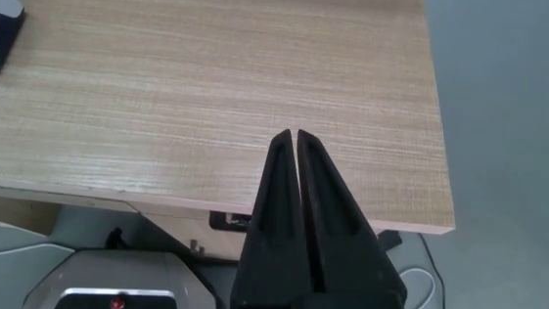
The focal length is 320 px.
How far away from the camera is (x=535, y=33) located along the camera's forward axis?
1510mm

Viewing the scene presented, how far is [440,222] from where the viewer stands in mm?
309

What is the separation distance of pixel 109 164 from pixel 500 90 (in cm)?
153.2

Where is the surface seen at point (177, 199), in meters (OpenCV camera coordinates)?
(-0.096, 0.045, 0.313)

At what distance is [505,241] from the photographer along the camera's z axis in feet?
3.481

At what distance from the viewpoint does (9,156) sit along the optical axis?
1.036 ft

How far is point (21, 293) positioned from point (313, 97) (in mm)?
1074

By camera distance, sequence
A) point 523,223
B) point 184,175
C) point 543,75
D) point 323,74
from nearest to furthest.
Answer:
point 184,175
point 323,74
point 523,223
point 543,75

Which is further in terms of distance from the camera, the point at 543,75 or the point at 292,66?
the point at 543,75

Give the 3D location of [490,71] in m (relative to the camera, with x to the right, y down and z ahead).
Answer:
(0.923, -0.354, 1.390)

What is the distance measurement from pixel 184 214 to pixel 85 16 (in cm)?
28.6

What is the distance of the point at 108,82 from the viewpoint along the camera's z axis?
36.1 cm

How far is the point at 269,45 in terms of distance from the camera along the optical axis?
0.400 m

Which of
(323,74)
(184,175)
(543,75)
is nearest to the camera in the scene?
(184,175)

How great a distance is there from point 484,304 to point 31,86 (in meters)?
1.213

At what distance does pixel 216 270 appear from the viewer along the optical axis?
38.05 inches

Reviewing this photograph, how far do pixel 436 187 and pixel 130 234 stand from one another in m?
0.935

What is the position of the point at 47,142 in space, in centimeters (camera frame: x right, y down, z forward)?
(-23.6, -1.3, 32.5)

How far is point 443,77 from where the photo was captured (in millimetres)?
1360

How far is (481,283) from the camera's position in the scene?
994 mm

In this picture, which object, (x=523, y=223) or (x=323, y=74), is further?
(x=523, y=223)

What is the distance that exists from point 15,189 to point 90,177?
0.328 feet
